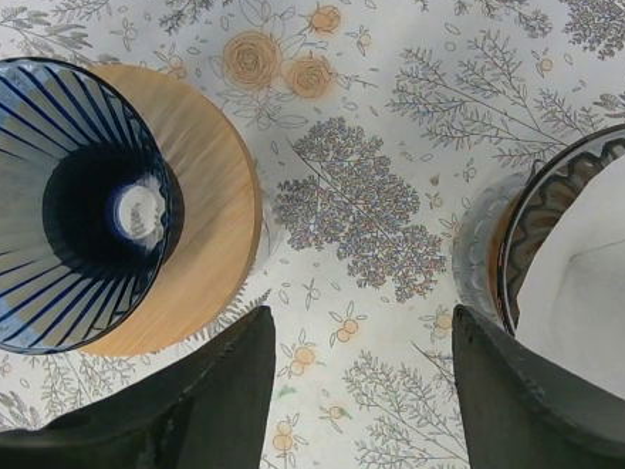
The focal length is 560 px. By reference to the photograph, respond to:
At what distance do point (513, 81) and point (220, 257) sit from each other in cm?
23.0

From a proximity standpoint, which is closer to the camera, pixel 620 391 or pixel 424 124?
pixel 620 391

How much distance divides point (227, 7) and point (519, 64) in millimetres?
195

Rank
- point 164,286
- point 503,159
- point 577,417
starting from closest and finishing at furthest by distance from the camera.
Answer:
point 577,417
point 164,286
point 503,159

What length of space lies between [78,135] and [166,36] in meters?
0.188

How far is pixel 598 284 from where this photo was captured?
0.546ft

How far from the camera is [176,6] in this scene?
15.18 inches

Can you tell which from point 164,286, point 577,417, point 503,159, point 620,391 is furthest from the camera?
point 503,159

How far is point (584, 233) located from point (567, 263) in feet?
0.034

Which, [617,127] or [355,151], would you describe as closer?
[617,127]

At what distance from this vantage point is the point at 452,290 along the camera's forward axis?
0.354 meters

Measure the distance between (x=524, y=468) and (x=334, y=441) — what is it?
307 millimetres

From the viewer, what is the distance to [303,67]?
1.218 feet

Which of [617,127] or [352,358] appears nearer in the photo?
[617,127]

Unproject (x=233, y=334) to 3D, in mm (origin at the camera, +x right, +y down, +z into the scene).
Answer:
(-17, 22, 122)

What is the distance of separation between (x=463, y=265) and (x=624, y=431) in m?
0.297

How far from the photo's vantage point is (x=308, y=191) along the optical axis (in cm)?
37.0

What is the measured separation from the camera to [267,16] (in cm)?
37.5

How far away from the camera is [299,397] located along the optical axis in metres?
0.371

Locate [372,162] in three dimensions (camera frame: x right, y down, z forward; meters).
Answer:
(0.040, -0.047, 0.363)

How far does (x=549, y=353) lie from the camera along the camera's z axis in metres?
0.169

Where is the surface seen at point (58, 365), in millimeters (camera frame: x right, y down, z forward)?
(-175, 91, 400)

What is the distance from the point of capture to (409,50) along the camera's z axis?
35.9cm
